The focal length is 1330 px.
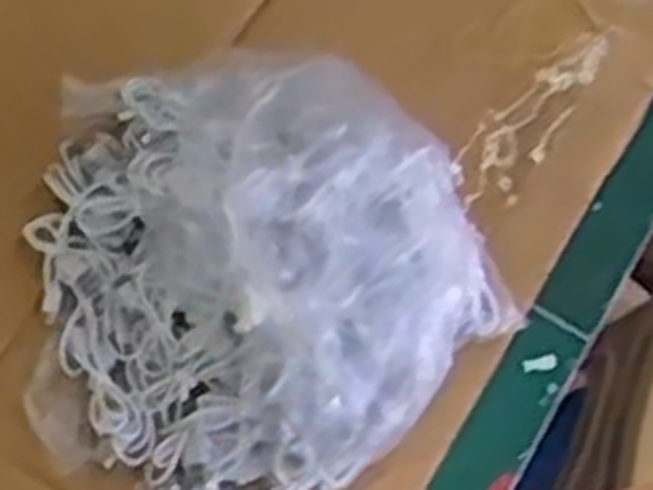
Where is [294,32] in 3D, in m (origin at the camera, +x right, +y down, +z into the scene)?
(-0.025, -0.161, 1.016)

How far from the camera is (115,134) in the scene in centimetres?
82.4

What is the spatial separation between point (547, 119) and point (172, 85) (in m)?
0.252

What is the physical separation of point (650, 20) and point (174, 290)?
0.419m

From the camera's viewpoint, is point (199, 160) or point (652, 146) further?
point (652, 146)

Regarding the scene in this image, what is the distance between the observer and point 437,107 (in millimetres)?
985

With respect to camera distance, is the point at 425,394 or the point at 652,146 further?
the point at 652,146

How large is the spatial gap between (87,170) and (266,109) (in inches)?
5.17

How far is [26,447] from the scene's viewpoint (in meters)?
0.757

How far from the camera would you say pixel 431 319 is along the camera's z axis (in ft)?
2.534

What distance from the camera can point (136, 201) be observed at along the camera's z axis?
0.785m

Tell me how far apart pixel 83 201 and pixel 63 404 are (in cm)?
12.5

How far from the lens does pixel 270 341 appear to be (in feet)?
2.384

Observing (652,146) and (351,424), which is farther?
(652,146)

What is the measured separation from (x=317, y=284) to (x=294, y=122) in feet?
0.351

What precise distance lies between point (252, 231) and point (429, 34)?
278 mm

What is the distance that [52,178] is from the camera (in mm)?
819

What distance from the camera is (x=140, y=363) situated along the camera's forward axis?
77.6cm

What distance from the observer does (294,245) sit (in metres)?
0.738

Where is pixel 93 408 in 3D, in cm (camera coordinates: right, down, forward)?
(-13.5, 9.5, 75.9)

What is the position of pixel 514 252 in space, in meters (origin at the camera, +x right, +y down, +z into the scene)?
(0.119, 0.005, 0.866)
